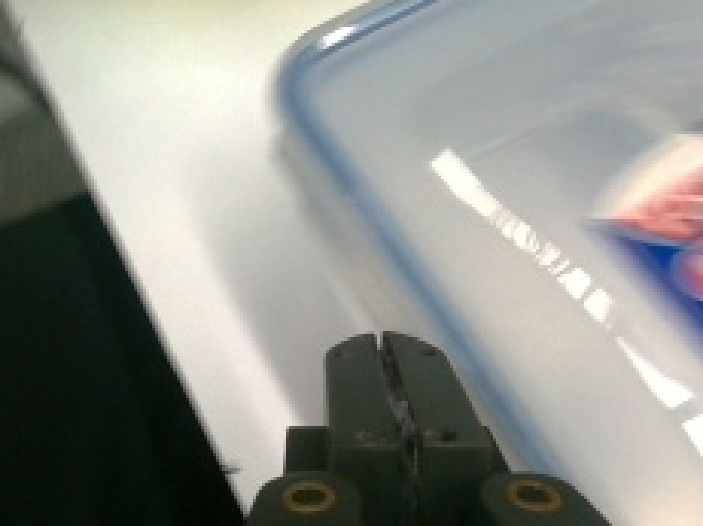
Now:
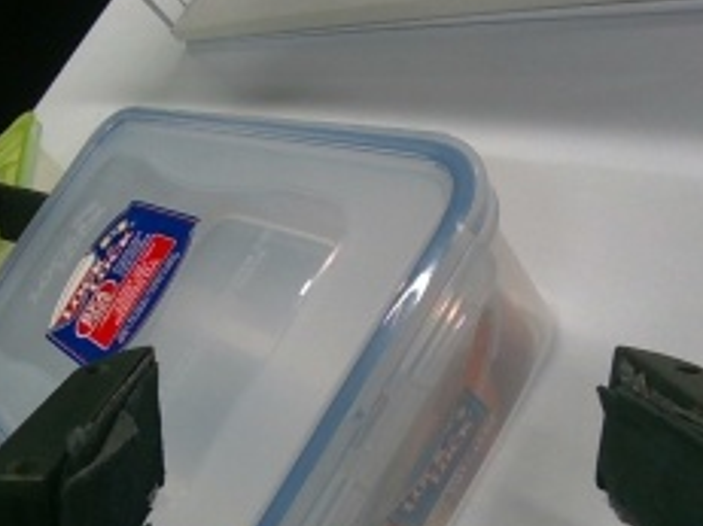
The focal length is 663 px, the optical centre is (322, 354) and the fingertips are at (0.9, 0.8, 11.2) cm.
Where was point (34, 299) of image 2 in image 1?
[531, 121]
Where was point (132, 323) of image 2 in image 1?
out of view
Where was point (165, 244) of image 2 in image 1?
out of view
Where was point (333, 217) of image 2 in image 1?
out of view
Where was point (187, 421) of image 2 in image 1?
out of view
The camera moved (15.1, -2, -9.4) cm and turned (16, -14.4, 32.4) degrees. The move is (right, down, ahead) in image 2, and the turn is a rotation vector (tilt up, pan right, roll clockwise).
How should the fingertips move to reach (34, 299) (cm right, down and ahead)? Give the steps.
In image 1: (531, 121)
Lens distortion: small
Without the rotation = (531, 121) rotated by (-16, 14.4, -32.4) degrees = (584, 175)
Parallax in x = 584 − 34 = 550 px
Pixels from centre = 584 − 322 = 262 px
Depth = (focal length × move right − pixels from centre × move ahead) / parallax = (663 × 15.1 − 262 × (-9.4)) / 550 = (10011.3 − (-2462.8)) / 550 = 12474.1 / 550 = 22.7 cm
Right of the camera = (x − centre x) × depth / focal length = (34 − 322) × 22.7 / 663 = -9.9 cm
Down from the camera = (y − centre y) × depth / focal length = (299 − 354) × 22.7 / 663 = -1.9 cm
Offset = (right, down, depth) − fingertips = (-9.9, -1.9, 22.7) − (0.9, 0.8, 11.2) = (-10.8, -2.7, 11.5) cm
Between the fingers? no
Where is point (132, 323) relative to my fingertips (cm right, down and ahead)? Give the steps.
In image 1: out of view, so can't triangulate
Estimated depth ≈ 17.4 cm
Right of the camera = (x − centre x) × depth / focal length = (132 − 322) × 17.4 / 663 = -5.0 cm
Down from the camera = (y − centre y) × depth / focal length = (323 − 354) × 17.4 / 663 = -0.8 cm
Offset = (right, down, depth) − fingertips = (-5.0, -0.8, 17.4) − (0.9, 0.8, 11.2) = (-5.9, -1.6, 6.2) cm
Between the fingers? no
